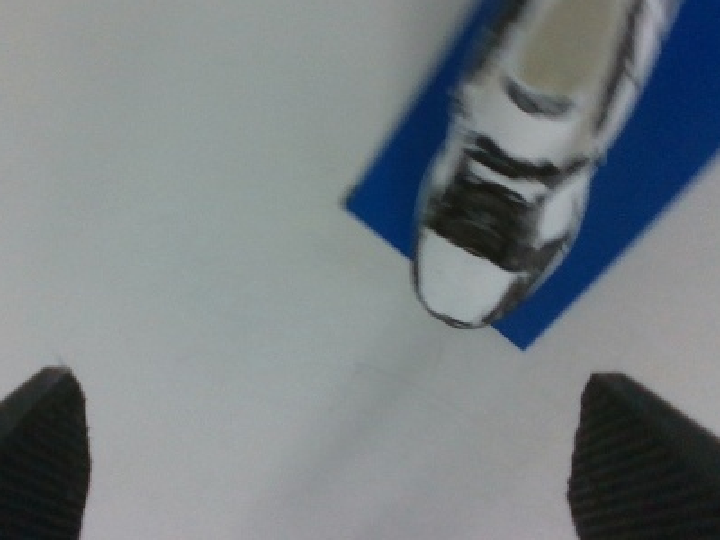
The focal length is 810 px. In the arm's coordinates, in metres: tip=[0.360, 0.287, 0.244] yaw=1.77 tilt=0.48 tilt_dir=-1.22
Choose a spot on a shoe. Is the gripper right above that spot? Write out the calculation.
Shoe: at (476, 182)
Where the gripper would land: (536, 140)
Gap right in the picture ≈ -0.017 m
Gap up in the picture ≈ -0.017 m
Picture right, in the arm's axes = (cos(yaw), sin(yaw)) = (cos(1.77), sin(1.77)) = (-0.198, 0.980)
Picture up, in the arm's axes = (-sin(yaw), cos(yaw)) = (-0.980, -0.198)
Move = gap right * picture right + gap up * picture up = -0.017 * (-0.198, 0.980) + (-0.017) * (-0.980, -0.198) = (0.020, -0.013) m
Goal = tip + move = (0.360, 0.287) + (0.020, -0.013) = (0.380, 0.274) m
Length of the move = sqrt(0.020^2 + (-0.013)^2) = 0.024 m
Lined up (within 0.02 m)? 0.024 >= 0.02, so no
